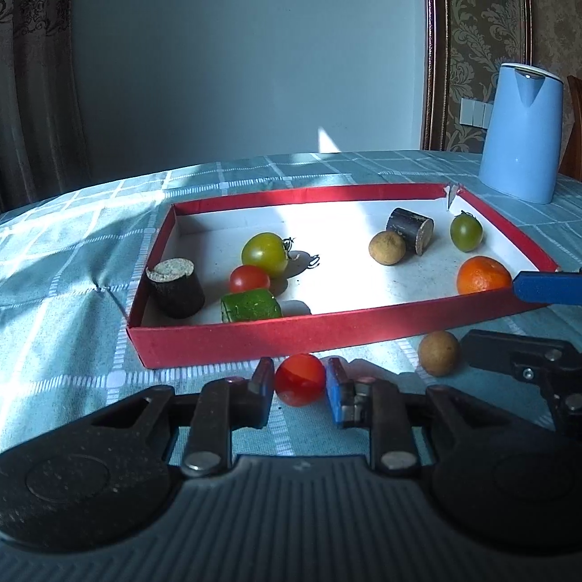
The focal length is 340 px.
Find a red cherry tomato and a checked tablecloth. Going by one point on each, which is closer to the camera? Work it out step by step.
Red cherry tomato: at (300, 379), depth ≈ 13.9 cm
Checked tablecloth: at (42, 291), depth ≈ 24.2 cm
Compare the depths: 13.9 < 24.2
Answer: red cherry tomato
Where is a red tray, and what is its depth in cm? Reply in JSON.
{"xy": [266, 334], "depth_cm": 17.5}
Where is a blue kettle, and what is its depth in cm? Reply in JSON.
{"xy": [522, 134], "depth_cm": 40.9}
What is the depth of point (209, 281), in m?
0.26
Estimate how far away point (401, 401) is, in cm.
8.6
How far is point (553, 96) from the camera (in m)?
0.35
